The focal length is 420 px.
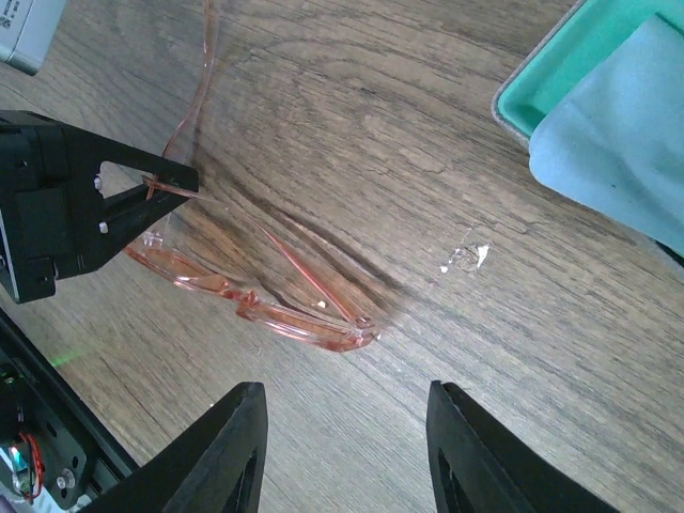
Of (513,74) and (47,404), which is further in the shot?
(47,404)

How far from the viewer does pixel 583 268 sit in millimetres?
166

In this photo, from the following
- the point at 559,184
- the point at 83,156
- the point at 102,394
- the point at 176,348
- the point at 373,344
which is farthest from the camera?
the point at 102,394

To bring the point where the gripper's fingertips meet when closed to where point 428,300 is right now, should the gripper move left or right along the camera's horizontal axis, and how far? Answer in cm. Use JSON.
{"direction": "right", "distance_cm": 4.0}

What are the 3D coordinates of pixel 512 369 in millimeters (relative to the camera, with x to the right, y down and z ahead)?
(76, 50, 182)

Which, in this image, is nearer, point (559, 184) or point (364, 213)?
point (559, 184)

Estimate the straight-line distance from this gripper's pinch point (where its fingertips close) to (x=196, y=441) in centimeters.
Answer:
3.8

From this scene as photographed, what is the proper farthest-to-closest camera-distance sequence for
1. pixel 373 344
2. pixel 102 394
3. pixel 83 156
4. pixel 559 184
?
pixel 102 394, pixel 373 344, pixel 83 156, pixel 559 184

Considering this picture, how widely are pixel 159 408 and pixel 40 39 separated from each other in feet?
0.753

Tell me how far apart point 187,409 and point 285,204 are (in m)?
0.157

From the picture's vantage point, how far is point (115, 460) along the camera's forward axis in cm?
31.4

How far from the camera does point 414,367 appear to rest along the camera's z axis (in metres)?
0.202

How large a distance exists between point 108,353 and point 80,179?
0.180 metres

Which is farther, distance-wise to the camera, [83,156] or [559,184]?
[83,156]

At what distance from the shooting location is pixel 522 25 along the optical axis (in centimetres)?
16.8

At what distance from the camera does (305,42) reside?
21.2cm

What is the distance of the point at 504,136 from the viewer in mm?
175

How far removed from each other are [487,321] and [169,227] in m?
0.199

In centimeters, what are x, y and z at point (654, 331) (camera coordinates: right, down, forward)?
(12.0, 2.9, 15.8)

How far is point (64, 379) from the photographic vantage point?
1.108 feet

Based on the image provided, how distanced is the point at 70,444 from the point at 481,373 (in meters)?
0.318

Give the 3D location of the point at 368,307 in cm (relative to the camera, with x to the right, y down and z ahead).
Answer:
(1.4, 2.6, 21.0)

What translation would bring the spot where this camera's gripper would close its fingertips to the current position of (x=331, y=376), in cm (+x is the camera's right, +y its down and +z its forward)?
(-0.6, 3.0, 12.8)

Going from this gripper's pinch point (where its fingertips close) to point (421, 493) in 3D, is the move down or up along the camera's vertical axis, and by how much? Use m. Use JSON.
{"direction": "down", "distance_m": 0.084}

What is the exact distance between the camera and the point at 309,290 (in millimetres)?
224

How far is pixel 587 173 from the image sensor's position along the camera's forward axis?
0.474 ft

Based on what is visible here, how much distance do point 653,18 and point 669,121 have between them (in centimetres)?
3.5
